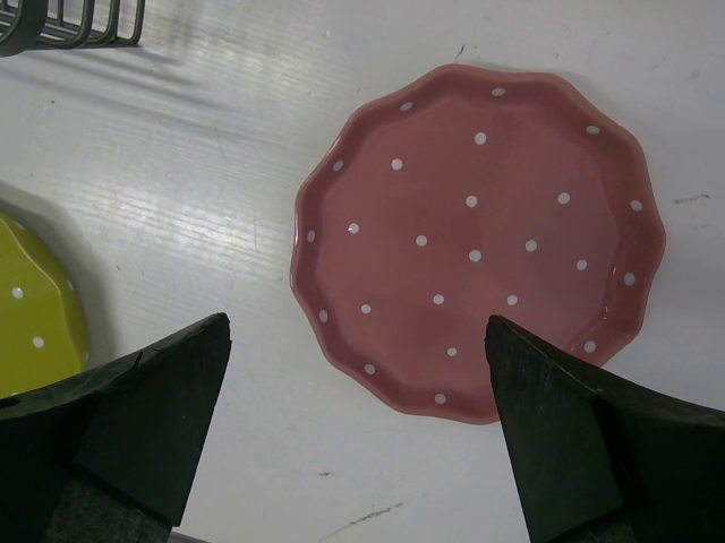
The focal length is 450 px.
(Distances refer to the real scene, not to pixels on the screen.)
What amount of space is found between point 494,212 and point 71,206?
254mm

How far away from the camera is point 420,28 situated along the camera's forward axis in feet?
0.760

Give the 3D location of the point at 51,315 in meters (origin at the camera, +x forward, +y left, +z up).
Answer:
(0.282, 0.205, -0.029)

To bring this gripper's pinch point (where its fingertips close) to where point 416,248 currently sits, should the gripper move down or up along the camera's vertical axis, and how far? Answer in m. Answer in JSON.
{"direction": "up", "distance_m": 0.030}

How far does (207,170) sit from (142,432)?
0.196m

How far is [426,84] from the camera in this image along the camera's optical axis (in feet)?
0.720

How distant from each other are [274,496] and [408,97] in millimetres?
281

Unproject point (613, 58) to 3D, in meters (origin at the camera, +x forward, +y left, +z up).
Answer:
(0.228, -0.125, 0.109)

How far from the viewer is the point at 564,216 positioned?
24.2 cm

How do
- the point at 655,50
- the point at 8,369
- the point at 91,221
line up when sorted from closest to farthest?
the point at 655,50 < the point at 91,221 < the point at 8,369

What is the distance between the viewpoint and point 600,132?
220 mm

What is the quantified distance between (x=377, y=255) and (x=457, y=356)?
3.10 inches

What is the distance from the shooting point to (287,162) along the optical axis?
25.5 centimetres

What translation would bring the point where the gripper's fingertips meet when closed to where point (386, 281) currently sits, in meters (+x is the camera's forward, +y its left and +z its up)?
(0.110, -0.014, 0.011)

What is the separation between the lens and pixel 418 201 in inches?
9.71

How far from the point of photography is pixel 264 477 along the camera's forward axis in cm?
31.4

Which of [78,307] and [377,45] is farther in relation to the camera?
[78,307]

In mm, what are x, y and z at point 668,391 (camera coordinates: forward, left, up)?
(273, -184, -76)

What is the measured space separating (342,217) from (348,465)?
0.569ft

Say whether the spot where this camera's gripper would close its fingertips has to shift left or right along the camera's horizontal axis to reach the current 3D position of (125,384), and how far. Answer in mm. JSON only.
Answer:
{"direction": "left", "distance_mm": 44}

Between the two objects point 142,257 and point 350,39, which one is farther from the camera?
point 142,257

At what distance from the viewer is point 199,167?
0.260 m

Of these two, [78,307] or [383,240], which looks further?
[78,307]

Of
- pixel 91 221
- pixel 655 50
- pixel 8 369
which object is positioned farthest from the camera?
pixel 8 369

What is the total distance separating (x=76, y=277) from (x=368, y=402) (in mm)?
205

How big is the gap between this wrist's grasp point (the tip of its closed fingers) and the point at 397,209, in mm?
114

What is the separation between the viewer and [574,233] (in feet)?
0.801
